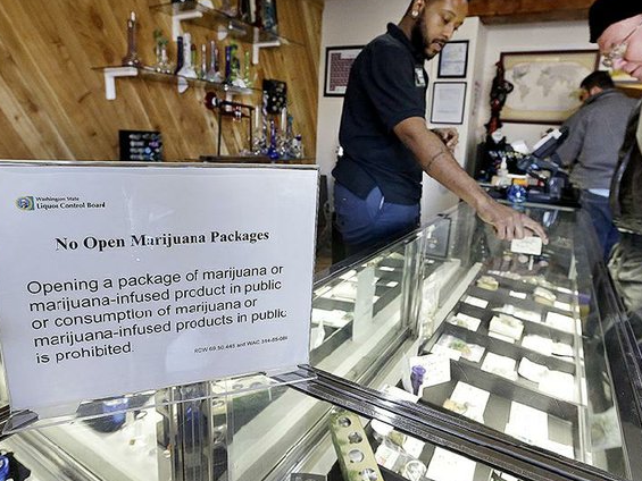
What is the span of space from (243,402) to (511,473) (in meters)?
0.33

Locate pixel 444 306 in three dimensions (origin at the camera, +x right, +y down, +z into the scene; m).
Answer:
(0.41, 0.22, 1.37)

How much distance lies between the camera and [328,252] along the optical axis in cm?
162

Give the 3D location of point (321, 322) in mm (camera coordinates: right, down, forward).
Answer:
(1, 169, 856)

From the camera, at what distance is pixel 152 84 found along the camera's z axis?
2675 mm

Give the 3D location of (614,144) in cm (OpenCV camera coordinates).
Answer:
(196, -64, 276)

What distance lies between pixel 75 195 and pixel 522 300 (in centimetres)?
143

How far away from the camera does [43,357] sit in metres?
0.38

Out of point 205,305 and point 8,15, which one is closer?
point 205,305

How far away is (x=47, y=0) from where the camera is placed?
2.10 metres

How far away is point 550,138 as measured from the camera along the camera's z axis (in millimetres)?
3078

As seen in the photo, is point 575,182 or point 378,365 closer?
point 378,365

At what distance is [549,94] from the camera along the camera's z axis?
12.4 ft

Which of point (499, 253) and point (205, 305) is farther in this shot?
point (499, 253)

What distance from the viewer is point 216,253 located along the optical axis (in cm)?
41

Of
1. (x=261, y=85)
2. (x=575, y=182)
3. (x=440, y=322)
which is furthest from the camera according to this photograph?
(x=261, y=85)

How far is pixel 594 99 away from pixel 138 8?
3029 mm

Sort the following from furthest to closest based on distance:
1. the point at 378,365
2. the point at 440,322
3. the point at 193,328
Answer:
the point at 440,322 > the point at 378,365 > the point at 193,328

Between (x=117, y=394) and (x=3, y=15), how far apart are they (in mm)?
2308

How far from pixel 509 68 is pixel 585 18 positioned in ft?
2.22

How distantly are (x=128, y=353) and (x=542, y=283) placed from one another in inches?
59.9

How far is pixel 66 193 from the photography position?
0.35m

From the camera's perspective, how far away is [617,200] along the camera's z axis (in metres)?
1.41
